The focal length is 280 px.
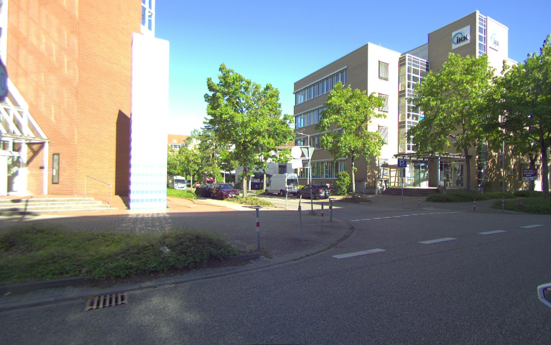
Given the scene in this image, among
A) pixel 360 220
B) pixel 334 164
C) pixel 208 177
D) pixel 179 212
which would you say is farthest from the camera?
pixel 208 177

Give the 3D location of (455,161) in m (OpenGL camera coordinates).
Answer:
(21.03, 1.52, -33.31)

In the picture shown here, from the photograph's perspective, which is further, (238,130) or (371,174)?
(371,174)

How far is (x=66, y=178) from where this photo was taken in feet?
52.3

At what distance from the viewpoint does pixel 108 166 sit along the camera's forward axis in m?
17.9

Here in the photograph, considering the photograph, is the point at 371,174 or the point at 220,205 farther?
the point at 371,174

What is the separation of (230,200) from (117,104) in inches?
380

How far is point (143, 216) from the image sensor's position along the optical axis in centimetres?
1037

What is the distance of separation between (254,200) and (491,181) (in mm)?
28421

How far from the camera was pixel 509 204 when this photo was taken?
675 inches

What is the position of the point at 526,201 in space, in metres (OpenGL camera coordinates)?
(14.69, -1.52, -16.65)

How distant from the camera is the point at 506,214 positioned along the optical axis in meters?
13.3

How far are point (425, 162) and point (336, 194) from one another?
1383 centimetres

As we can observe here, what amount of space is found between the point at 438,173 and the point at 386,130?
8.60 m

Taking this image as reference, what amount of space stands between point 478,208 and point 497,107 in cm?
620

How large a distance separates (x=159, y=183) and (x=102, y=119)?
671 centimetres

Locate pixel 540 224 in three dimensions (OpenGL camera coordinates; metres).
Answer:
(9.48, -1.74, -10.18)

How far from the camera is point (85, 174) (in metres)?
16.3

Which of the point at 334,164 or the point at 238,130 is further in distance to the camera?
the point at 334,164

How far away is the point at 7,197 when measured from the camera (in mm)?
12475

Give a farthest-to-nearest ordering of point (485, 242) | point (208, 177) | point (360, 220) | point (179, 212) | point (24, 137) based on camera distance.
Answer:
1. point (208, 177)
2. point (24, 137)
3. point (179, 212)
4. point (360, 220)
5. point (485, 242)

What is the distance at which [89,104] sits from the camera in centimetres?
1659

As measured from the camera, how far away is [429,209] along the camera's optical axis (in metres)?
15.5
